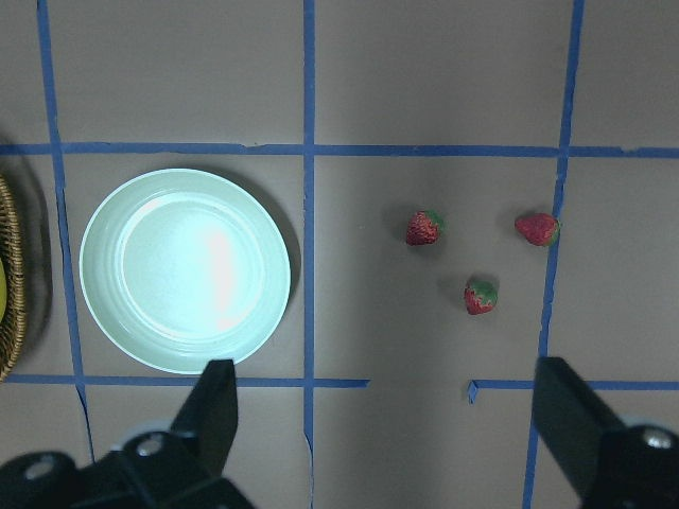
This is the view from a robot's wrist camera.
Forward gap along the tool axis between gripper tips and the pale mint-green plate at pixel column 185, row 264? Say it as you would aloud.
Answer:
three hundred nineteen millimetres
Please report the left/right offset of the pale mint-green plate from the gripper. Say it as you would aloud.
Answer:
left: one hundred seventy-eight millimetres
